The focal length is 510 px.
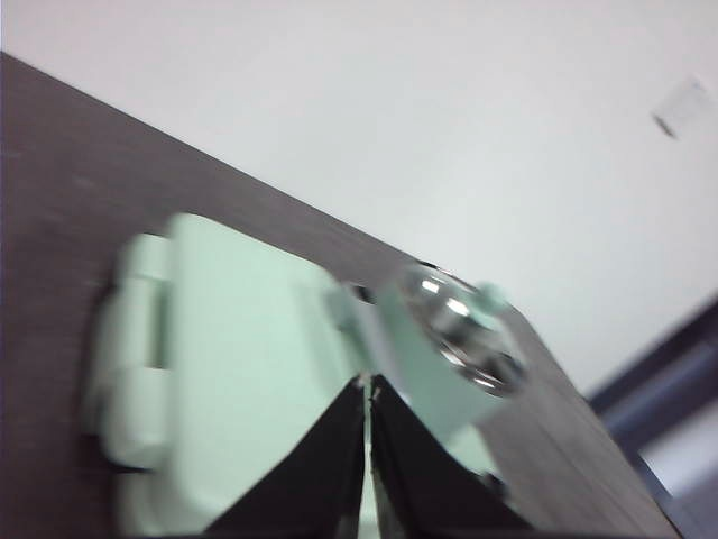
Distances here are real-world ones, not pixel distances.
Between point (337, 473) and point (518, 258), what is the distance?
106.3 cm

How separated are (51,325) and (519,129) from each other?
2.473ft

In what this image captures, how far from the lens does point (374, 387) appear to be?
11.3 cm

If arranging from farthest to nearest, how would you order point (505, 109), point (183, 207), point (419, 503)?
point (505, 109) → point (183, 207) → point (419, 503)

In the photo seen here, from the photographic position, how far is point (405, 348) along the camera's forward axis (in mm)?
422

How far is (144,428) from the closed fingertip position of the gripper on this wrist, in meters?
0.188

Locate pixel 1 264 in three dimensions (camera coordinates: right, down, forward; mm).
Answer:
(-266, -4, 371)

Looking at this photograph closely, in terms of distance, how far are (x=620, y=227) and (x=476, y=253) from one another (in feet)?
1.148

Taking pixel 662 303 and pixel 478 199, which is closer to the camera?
pixel 478 199

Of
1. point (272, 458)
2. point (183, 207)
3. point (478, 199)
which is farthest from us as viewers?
point (478, 199)

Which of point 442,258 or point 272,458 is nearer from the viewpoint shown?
point 272,458

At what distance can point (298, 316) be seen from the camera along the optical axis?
1.332 feet

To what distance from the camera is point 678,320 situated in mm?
1485

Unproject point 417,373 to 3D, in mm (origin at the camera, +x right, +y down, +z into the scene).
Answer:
(42, 85, 419)

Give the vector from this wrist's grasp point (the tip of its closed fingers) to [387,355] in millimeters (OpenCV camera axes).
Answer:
(14, 33, 251)

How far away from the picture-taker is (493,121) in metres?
0.842

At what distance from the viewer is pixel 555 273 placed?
115.7 centimetres

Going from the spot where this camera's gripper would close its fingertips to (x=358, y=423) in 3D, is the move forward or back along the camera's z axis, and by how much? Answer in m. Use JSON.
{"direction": "back", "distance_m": 0.024}

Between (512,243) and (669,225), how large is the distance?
41.2 centimetres

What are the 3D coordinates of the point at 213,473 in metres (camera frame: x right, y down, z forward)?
(-0.078, 0.103, 0.260)

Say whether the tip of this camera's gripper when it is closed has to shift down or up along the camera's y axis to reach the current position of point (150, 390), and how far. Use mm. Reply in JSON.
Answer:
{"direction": "down", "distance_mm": 36}

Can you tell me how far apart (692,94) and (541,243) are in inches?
14.82

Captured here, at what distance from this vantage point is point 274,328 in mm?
373

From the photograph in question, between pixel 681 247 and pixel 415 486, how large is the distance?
1400 millimetres

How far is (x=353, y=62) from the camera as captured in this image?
708 mm

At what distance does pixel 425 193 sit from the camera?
0.898 m

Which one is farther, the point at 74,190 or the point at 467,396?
the point at 74,190
